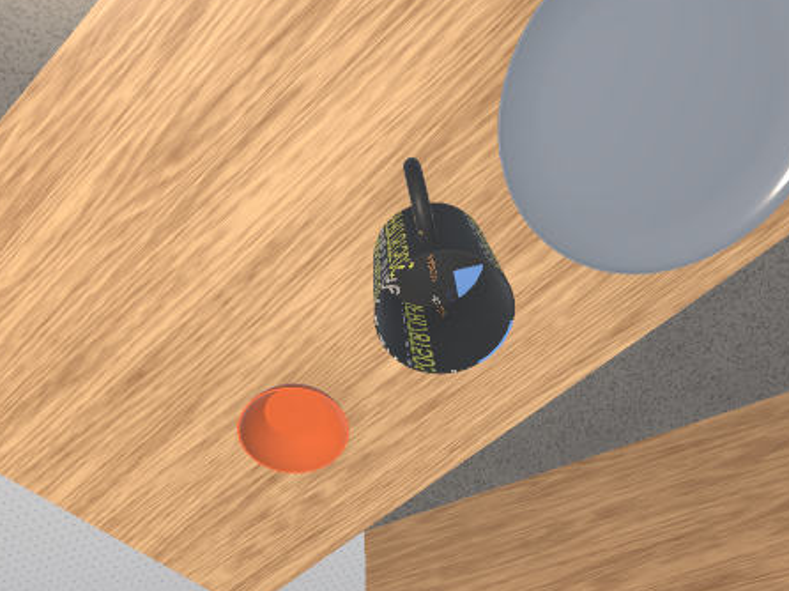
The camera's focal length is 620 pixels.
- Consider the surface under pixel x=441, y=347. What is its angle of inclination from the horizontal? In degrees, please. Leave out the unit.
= 89
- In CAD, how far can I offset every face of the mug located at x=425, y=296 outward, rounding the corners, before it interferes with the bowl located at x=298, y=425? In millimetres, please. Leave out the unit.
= 79
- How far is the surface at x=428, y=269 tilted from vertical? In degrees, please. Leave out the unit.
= 90
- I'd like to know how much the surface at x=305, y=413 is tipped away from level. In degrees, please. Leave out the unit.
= 0
